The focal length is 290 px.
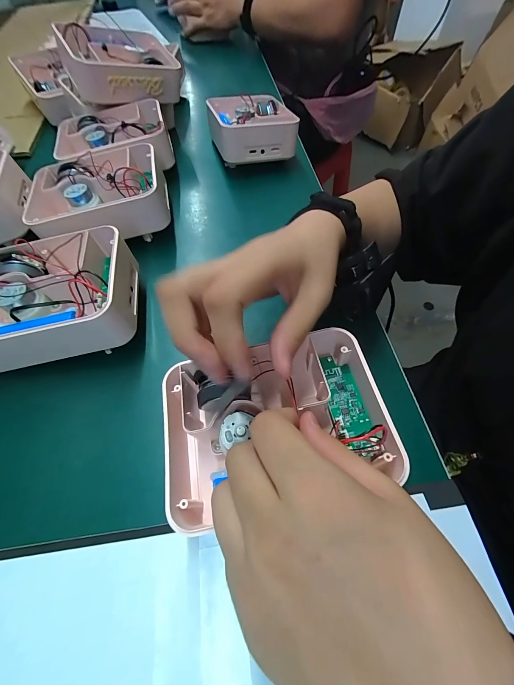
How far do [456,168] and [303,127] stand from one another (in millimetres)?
640

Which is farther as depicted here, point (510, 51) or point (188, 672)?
point (510, 51)

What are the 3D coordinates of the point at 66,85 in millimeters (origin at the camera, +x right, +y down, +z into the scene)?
(-254, -342, 384)

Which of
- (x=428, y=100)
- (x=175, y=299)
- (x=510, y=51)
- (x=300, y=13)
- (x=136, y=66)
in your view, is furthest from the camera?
(x=428, y=100)

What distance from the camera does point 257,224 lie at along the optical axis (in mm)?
423

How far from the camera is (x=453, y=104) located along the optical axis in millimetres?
1303

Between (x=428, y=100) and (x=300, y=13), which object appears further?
(x=428, y=100)

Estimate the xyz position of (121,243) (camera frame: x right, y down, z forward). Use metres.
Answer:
(-0.114, -0.084, 0.244)

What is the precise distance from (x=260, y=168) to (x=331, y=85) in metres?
0.501

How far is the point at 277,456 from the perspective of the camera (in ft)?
0.344

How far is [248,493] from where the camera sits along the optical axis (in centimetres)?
10.8

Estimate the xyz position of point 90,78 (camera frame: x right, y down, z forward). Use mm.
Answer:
(-190, -302, 329)

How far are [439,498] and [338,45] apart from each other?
2.794ft

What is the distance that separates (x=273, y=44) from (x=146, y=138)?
1.617 feet

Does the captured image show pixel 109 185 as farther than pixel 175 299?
Yes

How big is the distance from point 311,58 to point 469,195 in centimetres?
64.6

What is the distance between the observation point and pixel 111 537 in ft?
0.572

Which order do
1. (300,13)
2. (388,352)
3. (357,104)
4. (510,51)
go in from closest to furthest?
(388,352), (300,13), (357,104), (510,51)

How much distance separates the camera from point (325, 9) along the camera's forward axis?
52.4cm

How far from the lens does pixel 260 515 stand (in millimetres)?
99

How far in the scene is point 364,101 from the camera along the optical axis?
0.703m

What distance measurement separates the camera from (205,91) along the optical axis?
2.014 feet

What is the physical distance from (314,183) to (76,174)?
0.960 feet
